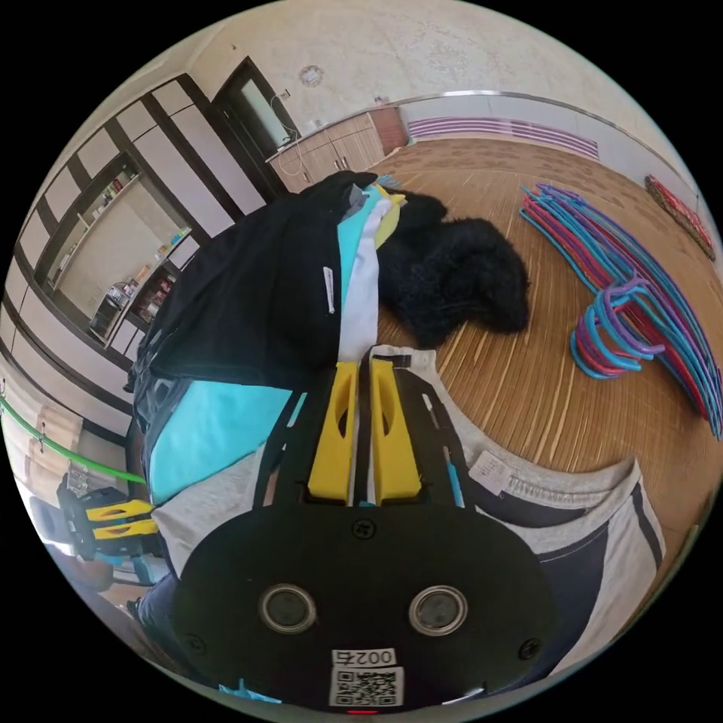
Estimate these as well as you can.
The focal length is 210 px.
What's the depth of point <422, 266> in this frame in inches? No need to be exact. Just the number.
7

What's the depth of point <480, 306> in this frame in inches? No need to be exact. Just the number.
7

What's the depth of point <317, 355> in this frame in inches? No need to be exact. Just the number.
8

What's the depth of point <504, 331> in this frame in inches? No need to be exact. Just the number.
7

